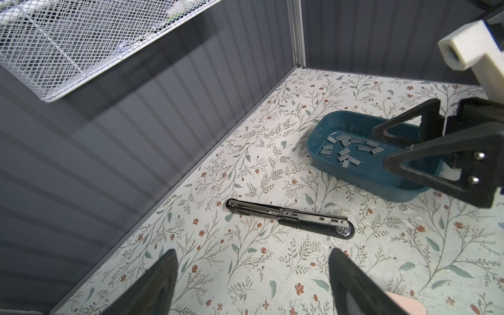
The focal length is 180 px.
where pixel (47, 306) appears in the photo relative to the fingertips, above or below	below
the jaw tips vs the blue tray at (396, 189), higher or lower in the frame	lower
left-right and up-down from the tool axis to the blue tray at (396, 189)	26 centimetres right; 10 centimetres down
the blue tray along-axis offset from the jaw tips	19 centimetres
